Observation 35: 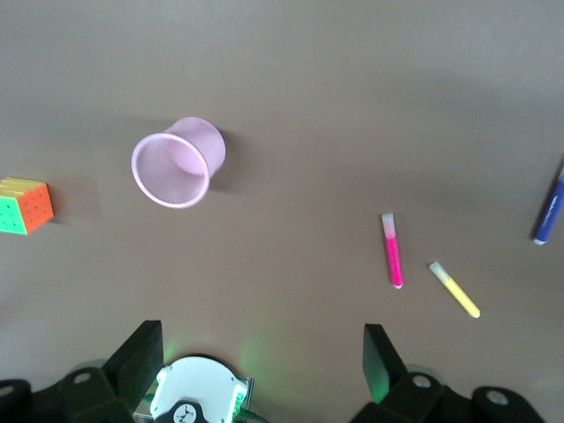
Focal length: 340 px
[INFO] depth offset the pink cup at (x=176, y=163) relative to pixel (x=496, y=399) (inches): 15.1
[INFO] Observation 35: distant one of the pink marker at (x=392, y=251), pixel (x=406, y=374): pink marker at (x=392, y=251)
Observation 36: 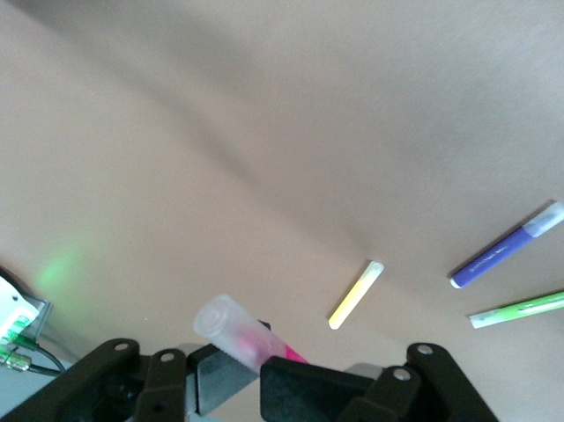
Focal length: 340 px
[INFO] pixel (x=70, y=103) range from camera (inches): 11.5
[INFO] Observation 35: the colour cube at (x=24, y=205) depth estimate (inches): 19.1
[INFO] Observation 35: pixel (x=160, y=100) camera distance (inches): 17.6
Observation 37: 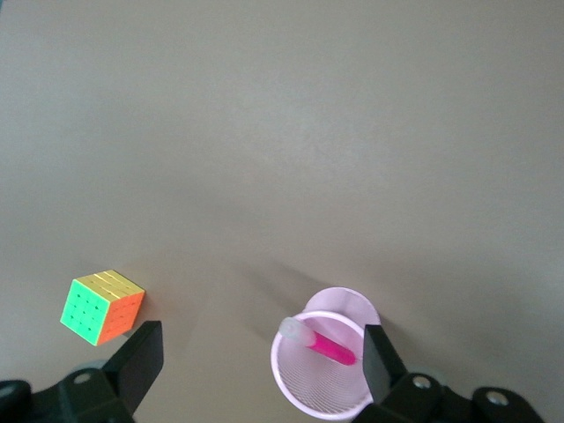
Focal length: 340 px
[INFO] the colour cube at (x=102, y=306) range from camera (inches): 15.3
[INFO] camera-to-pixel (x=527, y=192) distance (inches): 12.1
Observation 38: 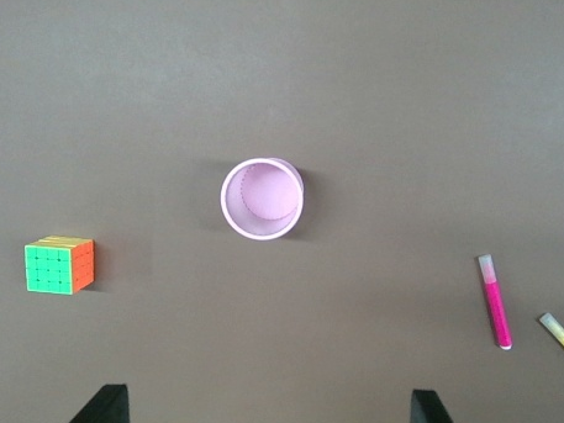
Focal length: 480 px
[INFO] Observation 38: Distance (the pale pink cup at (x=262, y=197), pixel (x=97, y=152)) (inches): 8.8
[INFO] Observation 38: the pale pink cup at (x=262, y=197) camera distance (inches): 24.1
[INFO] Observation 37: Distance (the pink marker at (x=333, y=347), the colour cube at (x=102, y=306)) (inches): 10.4
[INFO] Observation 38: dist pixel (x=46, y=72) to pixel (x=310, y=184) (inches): 14.3
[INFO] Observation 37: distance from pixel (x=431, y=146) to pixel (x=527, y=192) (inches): 3.7
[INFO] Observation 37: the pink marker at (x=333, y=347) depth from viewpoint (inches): 12.4
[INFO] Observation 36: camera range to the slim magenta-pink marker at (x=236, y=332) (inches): 4.5
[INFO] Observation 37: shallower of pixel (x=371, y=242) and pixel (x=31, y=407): pixel (x=31, y=407)
